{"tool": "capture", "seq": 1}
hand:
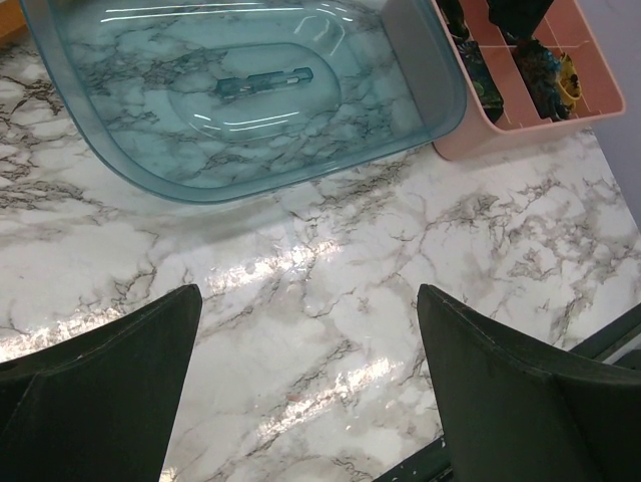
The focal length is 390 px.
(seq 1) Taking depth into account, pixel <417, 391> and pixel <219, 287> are two hundred eleven millimetres apart.
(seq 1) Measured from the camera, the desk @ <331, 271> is three hundred sixty-eight millimetres away.
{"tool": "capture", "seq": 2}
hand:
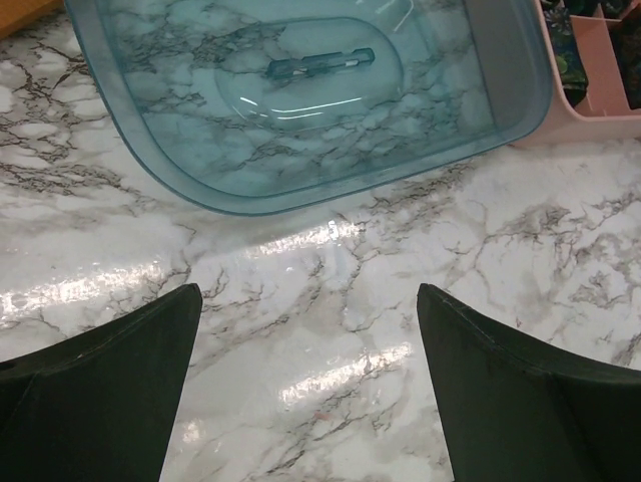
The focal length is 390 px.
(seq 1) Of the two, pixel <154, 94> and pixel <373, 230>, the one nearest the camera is pixel <154, 94>.
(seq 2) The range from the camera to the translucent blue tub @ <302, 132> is three hundred thirty-four millimetres.
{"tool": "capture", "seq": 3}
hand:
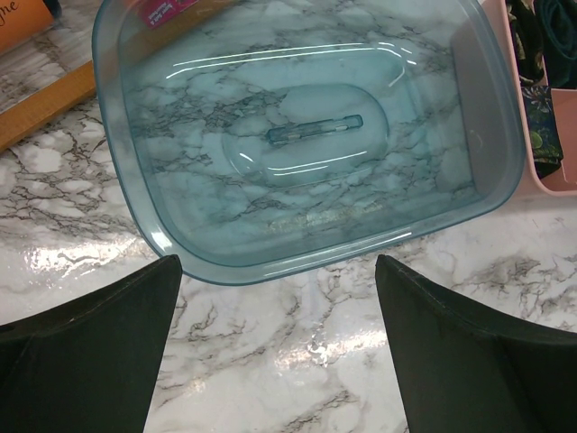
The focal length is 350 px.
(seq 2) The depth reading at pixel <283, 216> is three hundred seventeen millimetres.
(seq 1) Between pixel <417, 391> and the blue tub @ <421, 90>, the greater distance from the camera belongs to the blue tub @ <421, 90>.
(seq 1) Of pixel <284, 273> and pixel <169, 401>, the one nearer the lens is pixel <169, 401>.
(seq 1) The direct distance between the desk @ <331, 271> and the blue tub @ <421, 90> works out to two hundred forty-seven millimetres.
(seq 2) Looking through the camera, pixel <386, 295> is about three hundred forty millimetres away.
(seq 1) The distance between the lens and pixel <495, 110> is four hundred twenty-one millimetres.
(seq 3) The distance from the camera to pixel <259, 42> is three hundred sixty-one millimetres.
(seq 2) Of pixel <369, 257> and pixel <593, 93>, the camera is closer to pixel <369, 257>.
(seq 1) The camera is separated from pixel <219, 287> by three hundred twenty millimetres.
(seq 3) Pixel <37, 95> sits two hundred seventy-seven millimetres from the camera.
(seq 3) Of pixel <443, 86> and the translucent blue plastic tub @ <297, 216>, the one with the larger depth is pixel <443, 86>.
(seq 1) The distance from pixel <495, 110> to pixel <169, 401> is four hundred twenty-seven millimetres.
